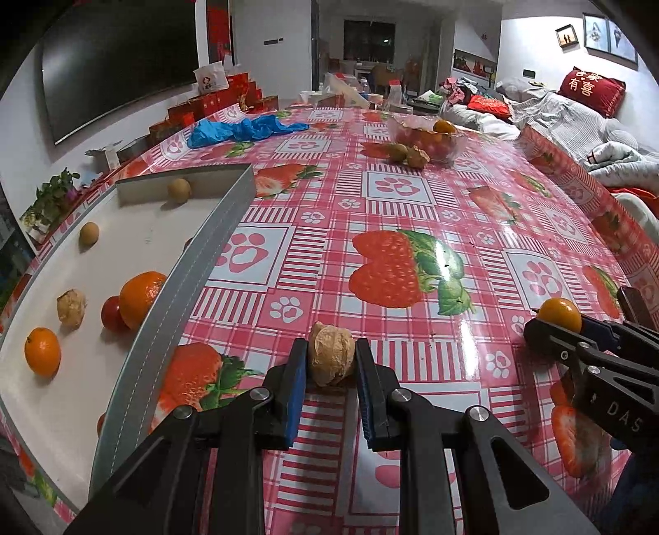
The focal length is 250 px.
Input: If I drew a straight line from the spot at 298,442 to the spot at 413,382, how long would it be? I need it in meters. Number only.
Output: 0.064
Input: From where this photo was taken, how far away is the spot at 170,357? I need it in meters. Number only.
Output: 0.120
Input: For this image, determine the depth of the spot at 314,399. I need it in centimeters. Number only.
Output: 11.4
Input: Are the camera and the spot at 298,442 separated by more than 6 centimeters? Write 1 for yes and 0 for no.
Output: 1
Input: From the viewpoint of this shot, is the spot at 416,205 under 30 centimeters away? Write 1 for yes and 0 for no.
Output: 1
